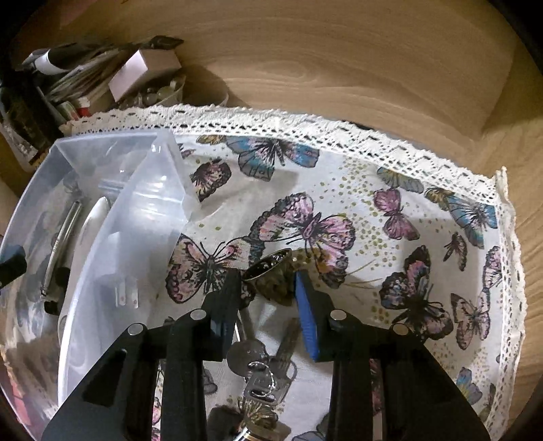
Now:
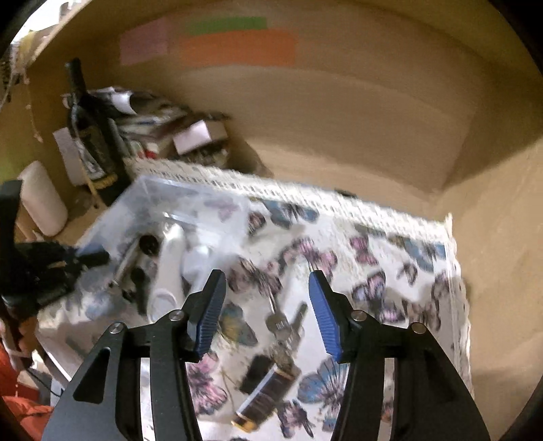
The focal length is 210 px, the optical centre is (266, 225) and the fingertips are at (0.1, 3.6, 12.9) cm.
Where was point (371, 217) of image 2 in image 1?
[401, 158]
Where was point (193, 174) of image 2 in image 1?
[129, 120]
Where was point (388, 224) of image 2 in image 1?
[425, 171]
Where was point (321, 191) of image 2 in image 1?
[321, 118]
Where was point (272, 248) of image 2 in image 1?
[240, 217]
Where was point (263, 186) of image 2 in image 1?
[227, 118]
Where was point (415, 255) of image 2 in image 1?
[462, 221]
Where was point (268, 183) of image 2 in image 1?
[234, 113]
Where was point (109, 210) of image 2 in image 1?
[23, 195]
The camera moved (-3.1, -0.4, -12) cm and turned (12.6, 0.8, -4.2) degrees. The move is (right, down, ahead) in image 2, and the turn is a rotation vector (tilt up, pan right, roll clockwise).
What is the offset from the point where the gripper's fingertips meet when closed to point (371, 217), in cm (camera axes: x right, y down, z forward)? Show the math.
In image 1: (401, 158)
Lens distortion: too large to triangulate
Depth by eye ≈ 30.2 cm
Right of the camera ≈ 16.6 cm
Down from the camera ≈ -1.2 cm
Offset = (right, down, depth) - fingertips = (16.6, -1.2, 30.2) - (0.1, 3.6, 12.9) = (16.5, -4.8, 17.3) cm
Would the fingertips close on that exact spot? no
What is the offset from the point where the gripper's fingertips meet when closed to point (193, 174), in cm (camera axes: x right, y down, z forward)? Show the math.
In image 1: (129, 120)
Lens distortion: too large to triangulate
Depth by eye ≈ 32.0 cm
Right of the camera ≈ -11.8 cm
Down from the camera ≈ -8.3 cm
Offset = (right, down, depth) - fingertips = (-11.8, -8.3, 32.0) - (0.1, 3.6, 12.9) = (-11.9, -11.9, 19.1) cm
Would the fingertips close on that exact spot? no
